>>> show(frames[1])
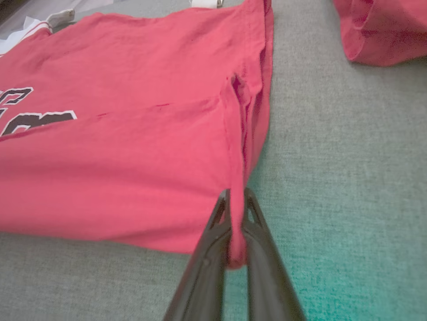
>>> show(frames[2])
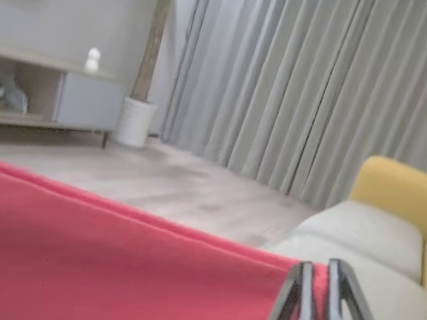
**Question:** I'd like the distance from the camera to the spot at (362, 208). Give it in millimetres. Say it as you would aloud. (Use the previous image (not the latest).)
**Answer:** one hundred one millimetres

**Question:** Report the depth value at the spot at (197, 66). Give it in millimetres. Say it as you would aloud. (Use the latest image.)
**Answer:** four thousand one hundred thirty-seven millimetres

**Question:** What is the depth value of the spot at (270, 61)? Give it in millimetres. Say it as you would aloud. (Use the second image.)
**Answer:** three thousand eight hundred thirteen millimetres

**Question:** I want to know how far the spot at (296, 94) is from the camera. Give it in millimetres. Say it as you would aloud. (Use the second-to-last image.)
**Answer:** one hundred forty-six millimetres

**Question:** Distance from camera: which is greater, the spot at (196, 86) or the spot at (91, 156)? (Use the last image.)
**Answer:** the spot at (196, 86)

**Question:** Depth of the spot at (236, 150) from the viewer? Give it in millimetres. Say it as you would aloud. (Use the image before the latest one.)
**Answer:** one hundred seventeen millimetres

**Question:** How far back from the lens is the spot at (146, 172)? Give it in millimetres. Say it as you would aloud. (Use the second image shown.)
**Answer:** three thousand thirty-two millimetres

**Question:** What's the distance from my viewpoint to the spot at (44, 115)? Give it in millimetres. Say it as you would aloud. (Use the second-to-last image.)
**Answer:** one hundred ninety millimetres

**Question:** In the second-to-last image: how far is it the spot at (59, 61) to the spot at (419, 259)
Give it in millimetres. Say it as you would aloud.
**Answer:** three hundred twelve millimetres

